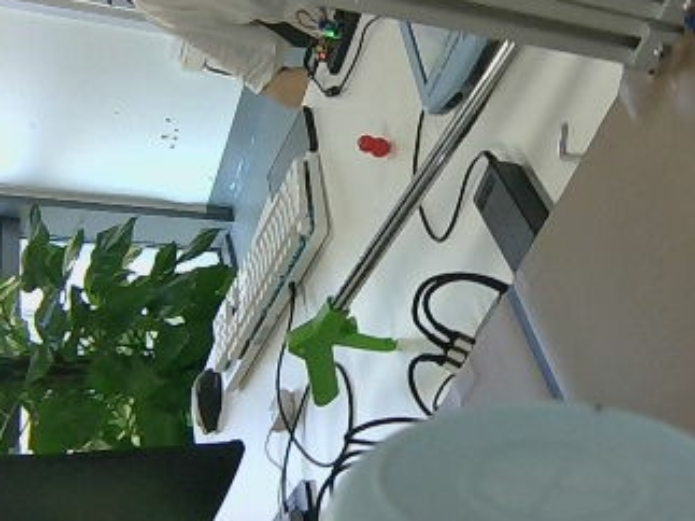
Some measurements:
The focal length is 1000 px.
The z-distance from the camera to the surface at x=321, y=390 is 107.8 cm.
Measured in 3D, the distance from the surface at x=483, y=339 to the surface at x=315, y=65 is 67.1 cm.
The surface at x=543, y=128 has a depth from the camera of 81.8 cm.
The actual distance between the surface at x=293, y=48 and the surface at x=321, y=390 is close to 72.9 cm.
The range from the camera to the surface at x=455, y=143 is 84.6 cm.
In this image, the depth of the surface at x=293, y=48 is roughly 162.3 cm.
